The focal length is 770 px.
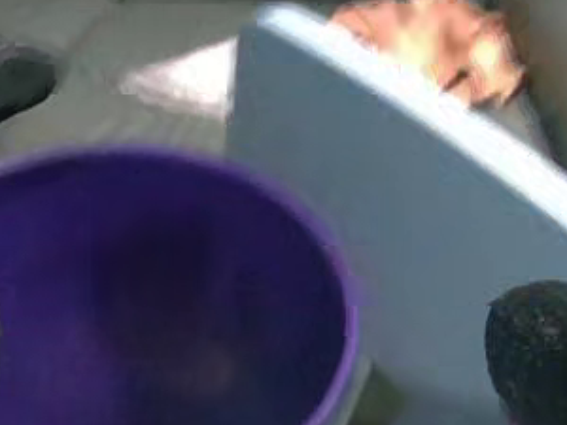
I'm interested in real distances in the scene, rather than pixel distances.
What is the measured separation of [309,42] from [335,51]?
0.023 meters

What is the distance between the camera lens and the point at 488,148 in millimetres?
459

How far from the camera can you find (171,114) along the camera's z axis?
84.6 cm

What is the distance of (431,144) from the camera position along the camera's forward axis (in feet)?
1.563

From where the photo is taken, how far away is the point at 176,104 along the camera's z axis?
2.837 ft

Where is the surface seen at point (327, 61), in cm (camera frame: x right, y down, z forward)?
(2.9, -10.2, 53.2)

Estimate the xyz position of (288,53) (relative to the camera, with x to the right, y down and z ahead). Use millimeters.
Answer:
(2, -113, 559)

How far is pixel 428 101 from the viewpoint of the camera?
0.491 metres

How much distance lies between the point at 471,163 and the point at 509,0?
1.992 feet

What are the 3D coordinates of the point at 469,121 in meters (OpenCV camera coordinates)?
(0.110, -0.054, 0.477)

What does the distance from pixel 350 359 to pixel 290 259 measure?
12.3 cm

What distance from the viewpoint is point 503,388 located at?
3.99 inches

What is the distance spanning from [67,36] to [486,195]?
2.183ft

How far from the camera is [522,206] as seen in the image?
17.28 inches

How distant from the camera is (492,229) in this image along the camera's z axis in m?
0.457

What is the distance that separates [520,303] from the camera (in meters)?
0.100
